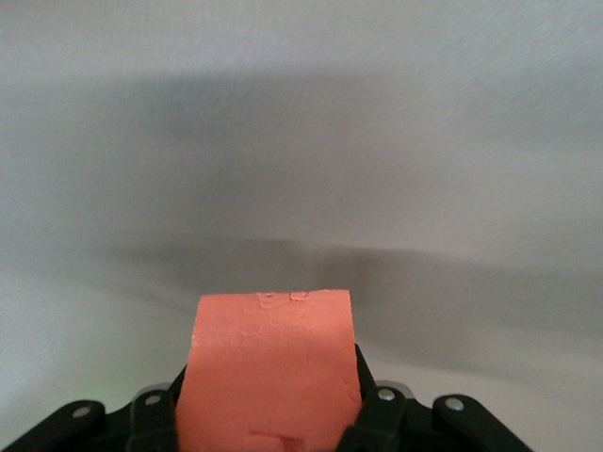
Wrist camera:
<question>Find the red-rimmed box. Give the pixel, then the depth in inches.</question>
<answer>No red-rimmed box in view, so I can't say.</answer>
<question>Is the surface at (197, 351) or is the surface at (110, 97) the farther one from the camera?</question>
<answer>the surface at (110, 97)</answer>
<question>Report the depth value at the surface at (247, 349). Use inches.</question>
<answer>4.8 in</answer>
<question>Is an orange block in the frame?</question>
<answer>yes</answer>
